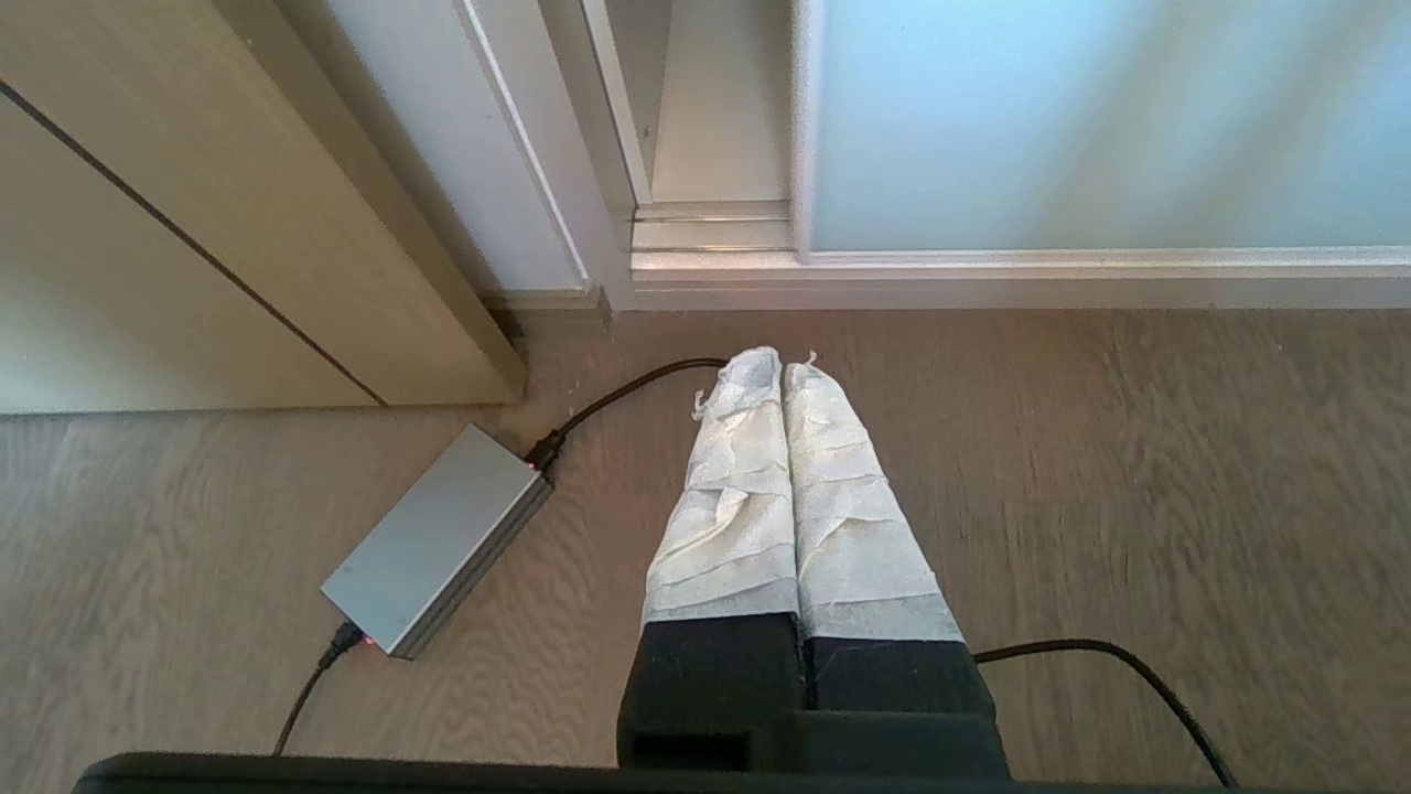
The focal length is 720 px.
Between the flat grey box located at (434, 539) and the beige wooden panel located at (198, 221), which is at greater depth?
The flat grey box
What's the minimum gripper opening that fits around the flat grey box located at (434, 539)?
Approx. 11.0 cm
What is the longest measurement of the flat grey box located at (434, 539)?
Approx. 20.7 cm
